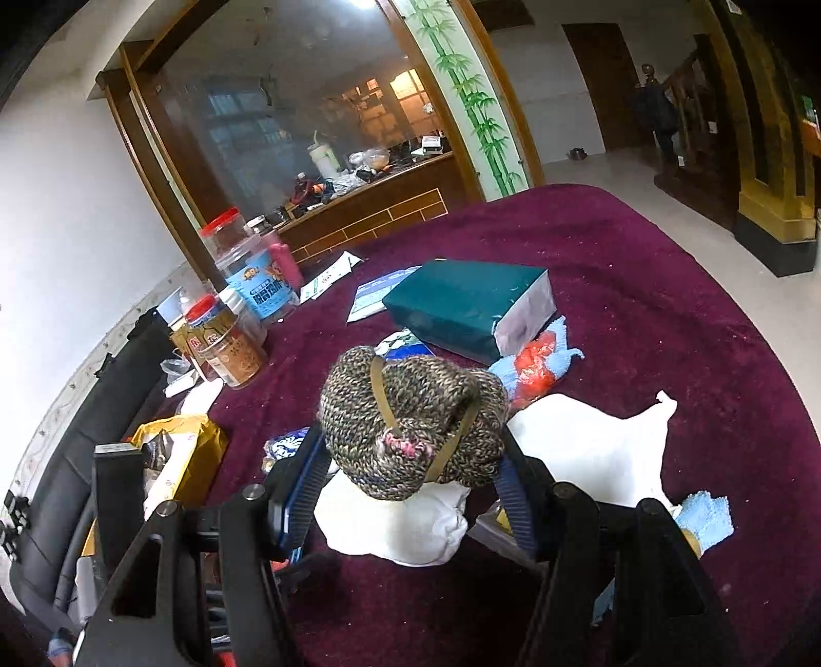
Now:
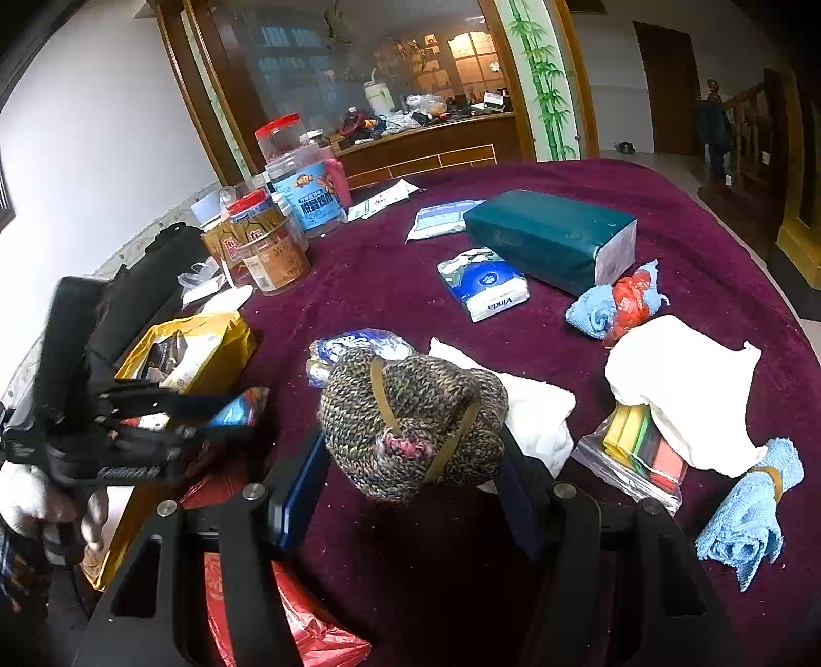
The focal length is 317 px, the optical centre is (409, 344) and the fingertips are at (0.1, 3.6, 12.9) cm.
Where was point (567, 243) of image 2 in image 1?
[467, 322]
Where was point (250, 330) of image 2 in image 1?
[220, 430]
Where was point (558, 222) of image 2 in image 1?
[460, 298]
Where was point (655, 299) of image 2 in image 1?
[560, 362]
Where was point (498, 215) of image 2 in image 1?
[411, 296]
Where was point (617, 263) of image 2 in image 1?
[529, 323]
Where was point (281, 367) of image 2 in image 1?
[246, 466]
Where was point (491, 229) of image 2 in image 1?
[406, 312]
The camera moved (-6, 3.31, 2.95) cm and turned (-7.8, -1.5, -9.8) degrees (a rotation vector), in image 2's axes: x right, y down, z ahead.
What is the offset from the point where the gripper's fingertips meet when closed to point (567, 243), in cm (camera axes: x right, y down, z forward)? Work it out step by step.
Same point in image 1: (467, 322)
Lens distortion: too large to triangulate
Depth by eye ≈ 20.0 cm
Right of the camera ≈ 11.4 cm
Down from the camera ≈ -7.3 cm
Offset = (right, down, depth) - fingertips = (11.4, -7.3, 20.0) - (0.1, 3.6, 12.9) = (11.3, -10.9, 7.1) cm
Would the fingertips close on that exact spot? no
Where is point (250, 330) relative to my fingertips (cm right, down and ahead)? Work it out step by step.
Same point in image 1: (220, 430)
Lens distortion: too large to triangulate
Depth by eye ≈ 30.2 cm
Right of the camera ≈ -16.8 cm
Down from the camera ≈ -1.5 cm
Offset = (right, down, depth) - fingertips = (-16.8, -1.5, 30.2) - (0.1, 3.6, 12.9) = (-16.9, -5.1, 17.3) cm
Would the fingertips close on that exact spot? no
